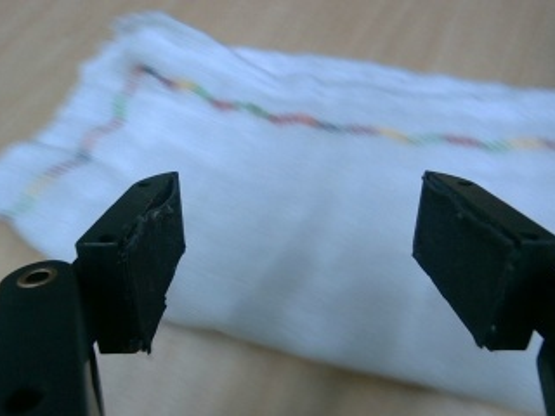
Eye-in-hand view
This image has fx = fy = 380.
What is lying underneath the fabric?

The fabric is lying on a light brown, wood-like surface.

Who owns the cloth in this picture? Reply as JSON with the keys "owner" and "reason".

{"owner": null, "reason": "The photo doesn't show who owns the cloth."}

The surface at (401, 191) vs the surface at (165, 80): is the first one nearer the camera? Answer yes or no.

yes

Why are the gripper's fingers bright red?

They're black, not red.

